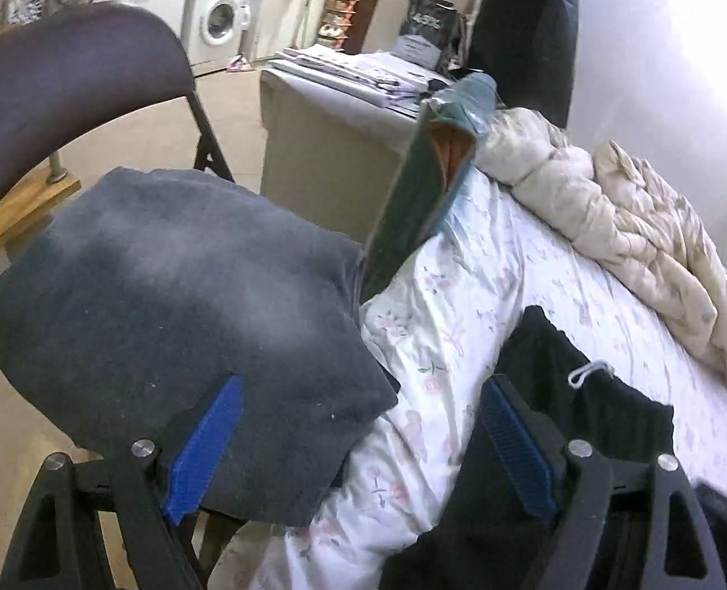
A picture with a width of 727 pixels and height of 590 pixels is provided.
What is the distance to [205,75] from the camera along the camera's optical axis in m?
2.094

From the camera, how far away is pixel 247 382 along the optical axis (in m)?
0.205

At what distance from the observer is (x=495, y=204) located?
666 mm

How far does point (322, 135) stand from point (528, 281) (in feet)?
1.610

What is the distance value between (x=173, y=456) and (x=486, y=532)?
29.4 centimetres

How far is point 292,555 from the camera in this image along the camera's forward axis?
214mm

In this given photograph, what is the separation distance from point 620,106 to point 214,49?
260.4 cm

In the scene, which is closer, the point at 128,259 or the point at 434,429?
the point at 128,259

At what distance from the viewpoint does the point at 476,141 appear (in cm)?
36.2

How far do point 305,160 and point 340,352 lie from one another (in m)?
0.591

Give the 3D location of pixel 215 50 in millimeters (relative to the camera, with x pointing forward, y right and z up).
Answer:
(1907, -1095, 1808)

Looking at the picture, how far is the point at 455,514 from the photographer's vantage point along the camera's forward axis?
252mm

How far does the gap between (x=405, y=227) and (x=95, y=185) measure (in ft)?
1.303

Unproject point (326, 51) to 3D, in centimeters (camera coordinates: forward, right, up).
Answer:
(70.8, -9.1, 61.3)

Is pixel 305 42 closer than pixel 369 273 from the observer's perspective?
No

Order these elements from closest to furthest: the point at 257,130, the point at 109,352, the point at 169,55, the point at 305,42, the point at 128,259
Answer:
the point at 109,352, the point at 128,259, the point at 169,55, the point at 257,130, the point at 305,42

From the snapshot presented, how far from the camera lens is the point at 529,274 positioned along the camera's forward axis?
55.9cm

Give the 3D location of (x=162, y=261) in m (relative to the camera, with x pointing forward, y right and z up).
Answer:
(0.221, -0.147, 0.024)

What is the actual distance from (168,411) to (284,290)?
12.1cm

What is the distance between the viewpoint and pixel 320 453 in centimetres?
20.2

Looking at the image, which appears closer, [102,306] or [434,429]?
[102,306]

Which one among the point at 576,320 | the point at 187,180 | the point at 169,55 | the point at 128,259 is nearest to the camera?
the point at 128,259

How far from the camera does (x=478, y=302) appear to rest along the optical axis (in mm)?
456
